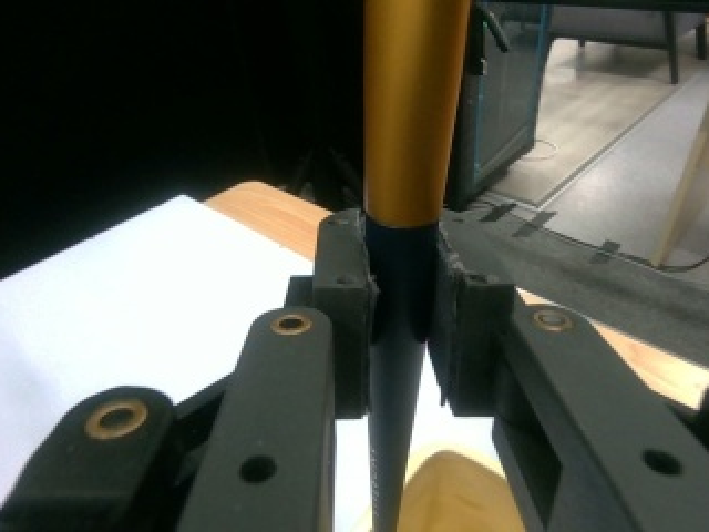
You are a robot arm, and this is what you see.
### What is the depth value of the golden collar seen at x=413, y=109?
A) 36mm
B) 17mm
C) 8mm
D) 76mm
D) 76mm

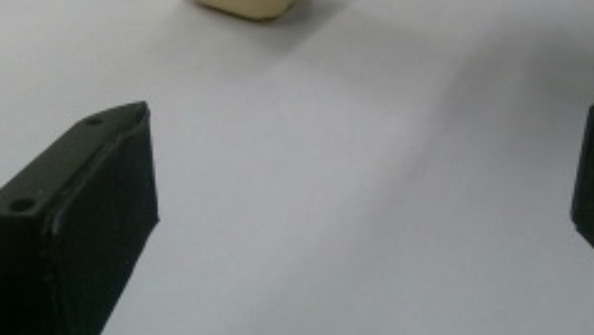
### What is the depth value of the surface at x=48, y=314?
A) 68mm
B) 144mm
A) 68mm

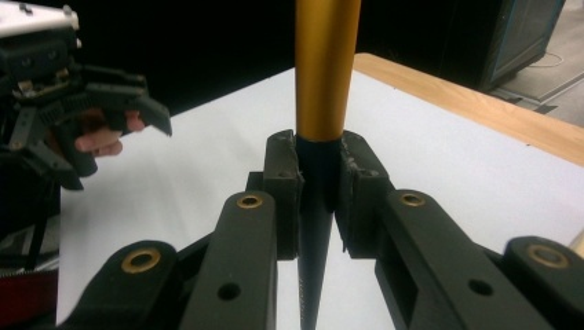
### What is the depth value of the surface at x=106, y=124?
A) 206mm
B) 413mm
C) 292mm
C) 292mm

